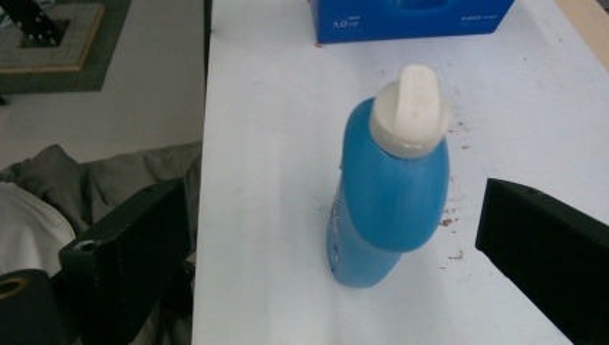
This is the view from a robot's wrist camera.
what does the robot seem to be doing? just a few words reaching to grasp a bottle
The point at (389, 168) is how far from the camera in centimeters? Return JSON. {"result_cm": 13.5}
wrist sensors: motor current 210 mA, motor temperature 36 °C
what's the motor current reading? the motor current is 210 mA.
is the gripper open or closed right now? the gripper is open.
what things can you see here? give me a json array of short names ["blue bottle with a white cap", "blue box", "white tabletop", "black gripper jaws", "grey-green fabric"]
